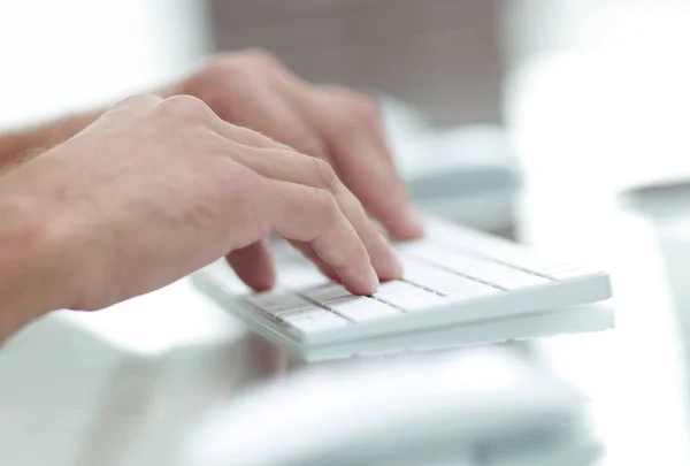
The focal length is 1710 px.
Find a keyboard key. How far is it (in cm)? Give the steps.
Pixel: (362, 308)
Endpoints: (328, 306), (399, 312)
Size in the image = sqrt((399 - 328)**2 + (312 - 306)**2) = 71 px
True size ~ 2.8 cm
Distance from the camera = focal length * true size / size in the image = 1710 * 2.8 / 71 = 67.4 cm
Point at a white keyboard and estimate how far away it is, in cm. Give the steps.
Pixel: (422, 299)
Endpoints: (212, 296), (608, 289)
Size in the image = sqrt((608 - 212)**2 + (296 - 289)**2) = 396 px
True size ~ 15.9 cm
Distance from the camera = focal length * true size / size in the image = 1710 * 15.9 / 396 = 68.7 cm
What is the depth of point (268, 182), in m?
0.685
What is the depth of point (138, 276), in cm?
65.1
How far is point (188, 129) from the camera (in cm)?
68.6
